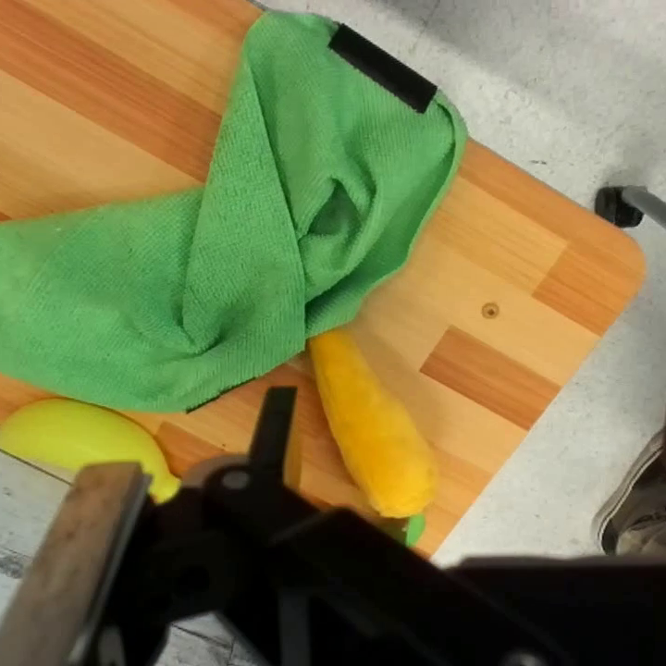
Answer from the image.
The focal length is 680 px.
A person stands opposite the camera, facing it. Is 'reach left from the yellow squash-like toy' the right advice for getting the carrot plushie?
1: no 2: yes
2
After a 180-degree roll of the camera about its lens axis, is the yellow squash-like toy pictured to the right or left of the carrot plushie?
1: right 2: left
1
